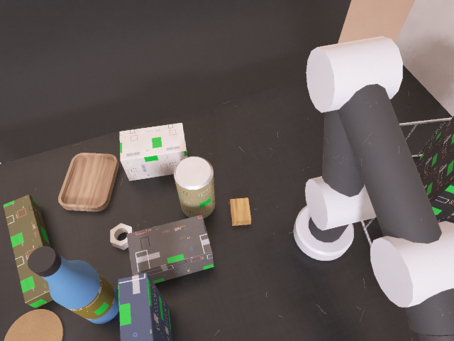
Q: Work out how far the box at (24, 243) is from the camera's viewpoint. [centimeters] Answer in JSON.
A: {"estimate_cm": 60.2}
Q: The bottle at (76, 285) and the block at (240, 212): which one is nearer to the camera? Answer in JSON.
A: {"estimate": "bottle"}
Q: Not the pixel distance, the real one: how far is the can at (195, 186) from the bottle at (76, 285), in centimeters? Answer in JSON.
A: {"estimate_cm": 22.2}
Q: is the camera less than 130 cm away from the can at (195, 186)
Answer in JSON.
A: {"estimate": true}
